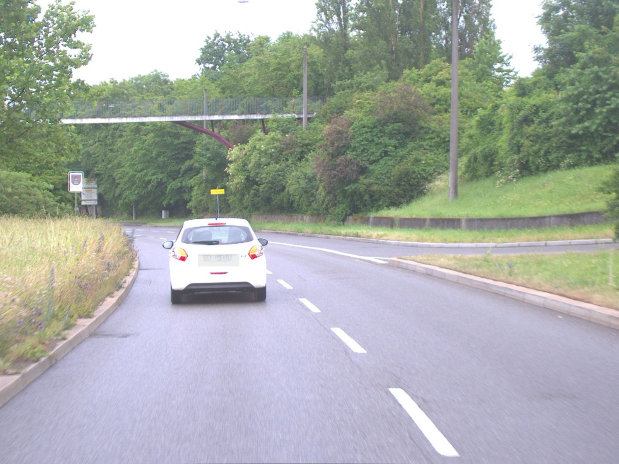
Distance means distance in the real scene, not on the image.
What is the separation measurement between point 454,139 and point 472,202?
493 inches

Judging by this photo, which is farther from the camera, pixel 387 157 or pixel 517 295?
pixel 387 157

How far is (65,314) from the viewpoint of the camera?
47.8 feet

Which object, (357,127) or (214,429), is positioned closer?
(214,429)

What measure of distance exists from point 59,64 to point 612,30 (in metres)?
28.3

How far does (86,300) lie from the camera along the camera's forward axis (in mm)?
16932

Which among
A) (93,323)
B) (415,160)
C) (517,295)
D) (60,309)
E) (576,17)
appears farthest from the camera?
(415,160)

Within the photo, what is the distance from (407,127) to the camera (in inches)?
2651

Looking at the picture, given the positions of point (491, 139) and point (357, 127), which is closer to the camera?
point (491, 139)

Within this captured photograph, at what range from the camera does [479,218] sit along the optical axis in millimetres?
49301

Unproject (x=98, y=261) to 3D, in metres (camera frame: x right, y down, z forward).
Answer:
(-3.51, 0.48, 22.04)

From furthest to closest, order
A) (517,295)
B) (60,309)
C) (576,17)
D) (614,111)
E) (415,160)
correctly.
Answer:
(415,160)
(576,17)
(614,111)
(517,295)
(60,309)

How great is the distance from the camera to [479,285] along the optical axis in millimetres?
24487

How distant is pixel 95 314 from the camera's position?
1736cm

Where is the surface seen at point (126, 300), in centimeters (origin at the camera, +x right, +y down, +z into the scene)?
(-308, 115, 2226)

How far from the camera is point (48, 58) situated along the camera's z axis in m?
37.3

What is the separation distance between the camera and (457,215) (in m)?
52.1

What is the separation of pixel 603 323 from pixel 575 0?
44.4 m

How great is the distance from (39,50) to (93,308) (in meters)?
21.5

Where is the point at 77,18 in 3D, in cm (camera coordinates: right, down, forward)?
(-683, -627, 3899)

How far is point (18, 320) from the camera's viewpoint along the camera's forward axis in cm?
1378

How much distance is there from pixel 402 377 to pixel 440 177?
174 ft

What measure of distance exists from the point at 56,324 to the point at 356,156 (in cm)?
5270
